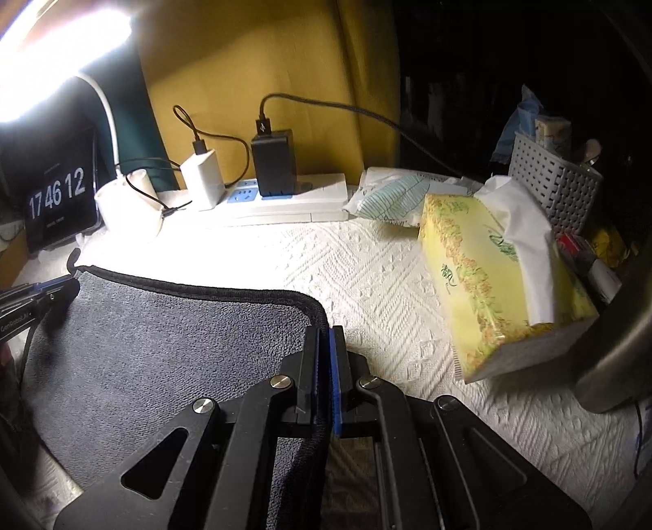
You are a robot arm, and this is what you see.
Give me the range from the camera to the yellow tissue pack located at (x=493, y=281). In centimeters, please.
10.4
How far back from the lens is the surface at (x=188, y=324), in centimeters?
17.0
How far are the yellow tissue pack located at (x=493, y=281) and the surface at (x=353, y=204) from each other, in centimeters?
14.2
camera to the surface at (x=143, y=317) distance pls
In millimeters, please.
175
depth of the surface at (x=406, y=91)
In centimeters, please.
23.4
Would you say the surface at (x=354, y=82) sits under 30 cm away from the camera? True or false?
true
